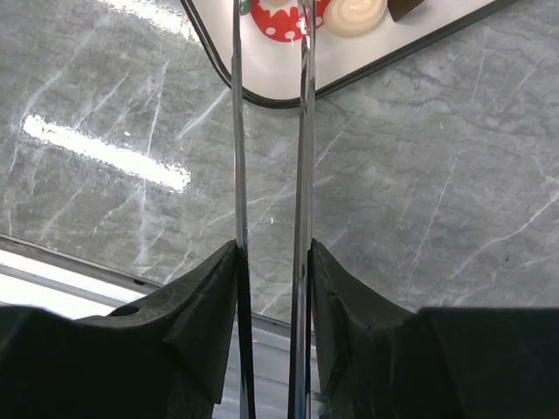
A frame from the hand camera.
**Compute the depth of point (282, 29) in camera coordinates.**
It's about 21.2 cm away.

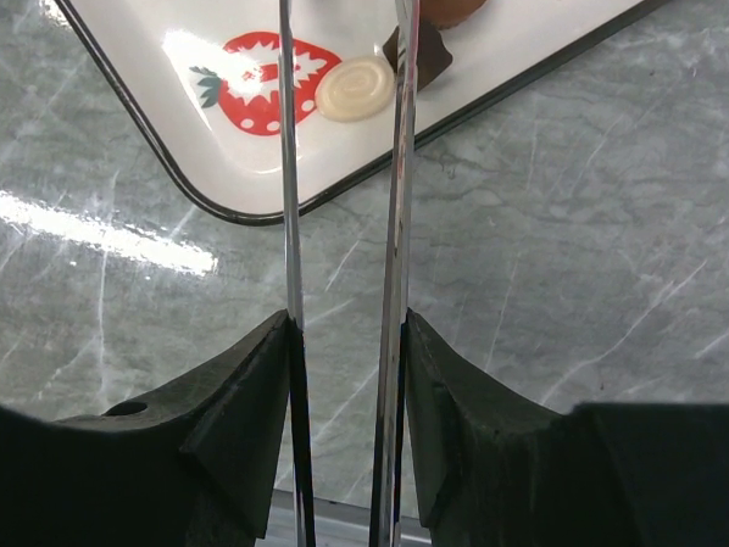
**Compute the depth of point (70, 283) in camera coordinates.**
It's about 23.7 cm away.

